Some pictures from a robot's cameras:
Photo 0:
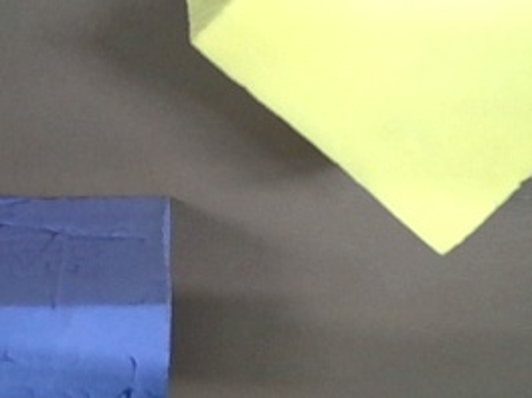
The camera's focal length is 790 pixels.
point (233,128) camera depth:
201 mm
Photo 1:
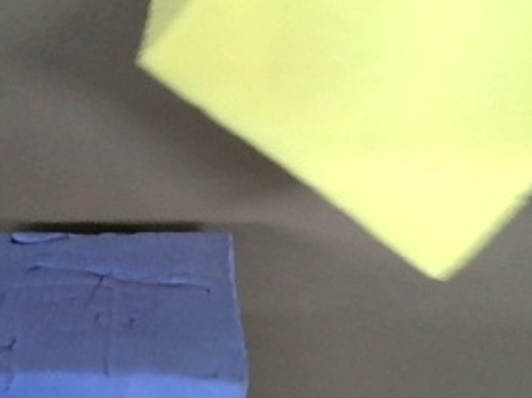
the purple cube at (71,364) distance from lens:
132 mm
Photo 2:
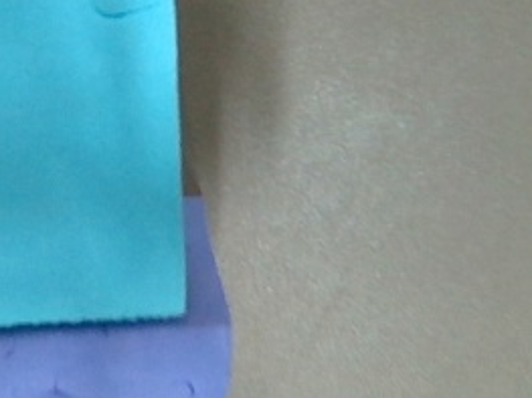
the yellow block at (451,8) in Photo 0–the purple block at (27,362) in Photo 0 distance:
100 mm
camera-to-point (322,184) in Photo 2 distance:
201 mm
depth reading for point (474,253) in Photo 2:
216 mm
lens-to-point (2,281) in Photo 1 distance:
158 mm
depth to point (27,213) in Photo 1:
188 mm
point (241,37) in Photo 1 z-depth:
118 mm
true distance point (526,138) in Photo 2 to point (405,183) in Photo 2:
31 mm
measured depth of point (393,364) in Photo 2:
226 mm
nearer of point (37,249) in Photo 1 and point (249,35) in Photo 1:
point (249,35) in Photo 1
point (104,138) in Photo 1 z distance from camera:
183 mm
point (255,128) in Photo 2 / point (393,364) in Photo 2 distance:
80 mm
